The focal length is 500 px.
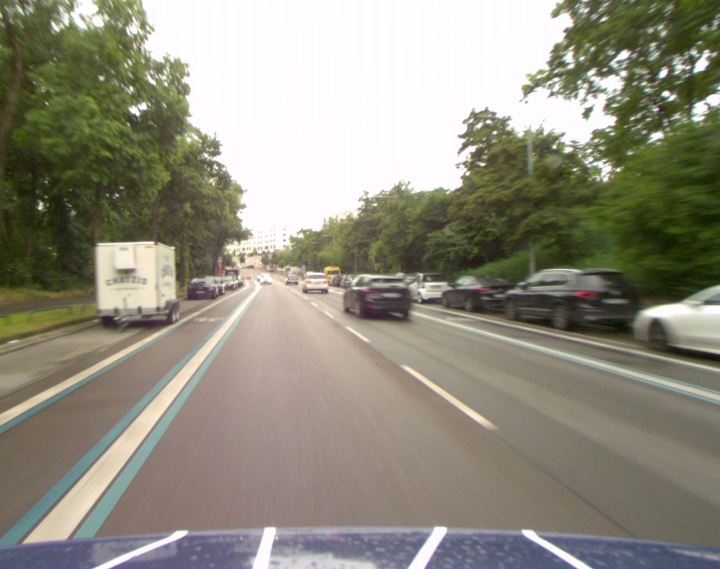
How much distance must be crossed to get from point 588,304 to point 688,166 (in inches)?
191

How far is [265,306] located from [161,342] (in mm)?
11622

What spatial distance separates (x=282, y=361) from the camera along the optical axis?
9.25m

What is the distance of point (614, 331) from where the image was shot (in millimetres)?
15205

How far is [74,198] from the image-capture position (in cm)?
2484

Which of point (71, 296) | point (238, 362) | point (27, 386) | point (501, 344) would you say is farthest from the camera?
point (71, 296)

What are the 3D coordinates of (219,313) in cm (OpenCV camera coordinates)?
(-602, 118, 2025)

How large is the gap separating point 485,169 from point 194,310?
2093 centimetres

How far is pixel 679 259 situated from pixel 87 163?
19037mm

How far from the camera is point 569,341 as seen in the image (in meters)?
12.9

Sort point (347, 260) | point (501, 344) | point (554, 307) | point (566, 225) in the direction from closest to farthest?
point (501, 344) < point (554, 307) < point (566, 225) < point (347, 260)

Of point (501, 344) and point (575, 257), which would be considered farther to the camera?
point (575, 257)

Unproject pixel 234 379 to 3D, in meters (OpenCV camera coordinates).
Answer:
(-2.04, 1.49, 7.71)

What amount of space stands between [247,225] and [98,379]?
57.4 meters

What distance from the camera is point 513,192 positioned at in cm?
2304

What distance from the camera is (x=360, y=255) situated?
67890 millimetres

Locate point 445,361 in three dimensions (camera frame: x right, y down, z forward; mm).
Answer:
(1386, 1368, 9421)

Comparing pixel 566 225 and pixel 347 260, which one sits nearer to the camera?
pixel 566 225

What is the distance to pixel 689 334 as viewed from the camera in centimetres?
1034

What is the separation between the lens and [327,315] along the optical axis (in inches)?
728

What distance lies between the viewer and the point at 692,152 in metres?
15.1

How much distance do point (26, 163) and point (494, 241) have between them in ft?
95.1

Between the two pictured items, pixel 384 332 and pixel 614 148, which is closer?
pixel 384 332
